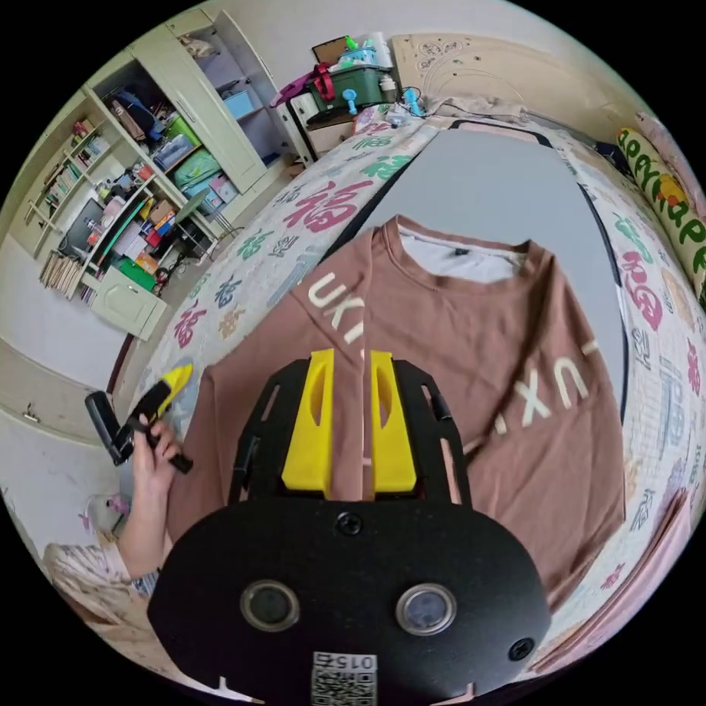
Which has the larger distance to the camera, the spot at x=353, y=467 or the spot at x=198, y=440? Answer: The spot at x=198, y=440, by depth.
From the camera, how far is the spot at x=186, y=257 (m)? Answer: About 2.088 m.
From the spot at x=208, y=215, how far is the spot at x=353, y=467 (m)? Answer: 3.012 m or so.
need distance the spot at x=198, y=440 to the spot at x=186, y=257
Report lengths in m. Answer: 2.877 m or so.
